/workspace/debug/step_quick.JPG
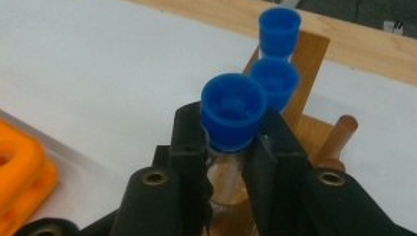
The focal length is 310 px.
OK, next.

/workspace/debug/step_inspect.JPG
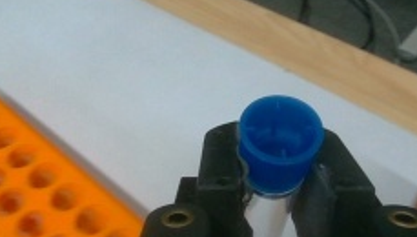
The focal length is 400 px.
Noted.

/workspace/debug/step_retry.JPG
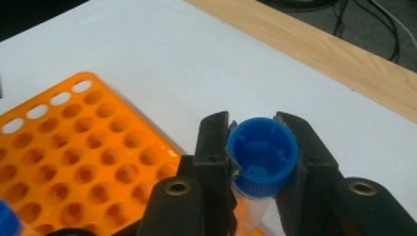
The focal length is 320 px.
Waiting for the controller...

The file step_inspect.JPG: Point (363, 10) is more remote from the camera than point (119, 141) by 121.5 centimetres.
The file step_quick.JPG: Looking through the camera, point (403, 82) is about 27.5 centimetres away.
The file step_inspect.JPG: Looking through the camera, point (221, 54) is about 38.2 centimetres away.
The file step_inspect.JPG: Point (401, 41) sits 139.3 centimetres from the camera.
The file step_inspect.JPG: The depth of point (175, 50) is 38.7 centimetres.
